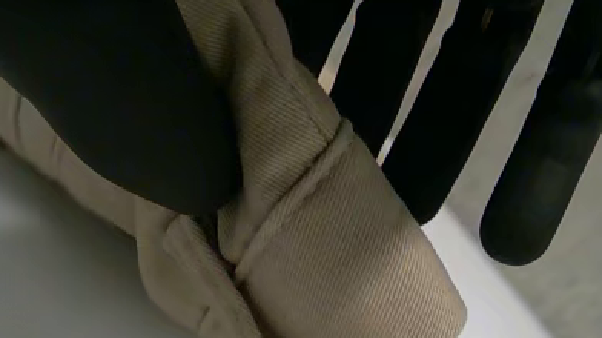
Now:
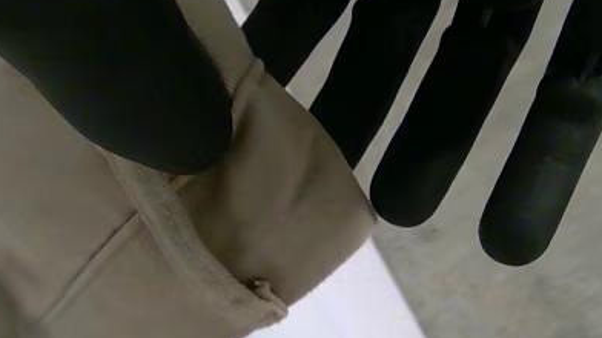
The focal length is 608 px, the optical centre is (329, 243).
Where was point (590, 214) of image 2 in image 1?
out of view
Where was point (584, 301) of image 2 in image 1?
out of view
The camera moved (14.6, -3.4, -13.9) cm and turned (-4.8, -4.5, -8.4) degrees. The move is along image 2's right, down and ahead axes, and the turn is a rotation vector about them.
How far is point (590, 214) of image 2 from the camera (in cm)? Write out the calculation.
Same point in image 1: out of view, so can't triangulate
Estimated depth: about 64.8 cm
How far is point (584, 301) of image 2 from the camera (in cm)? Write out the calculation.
Same point in image 1: out of view, so can't triangulate
Estimated depth: about 66.3 cm
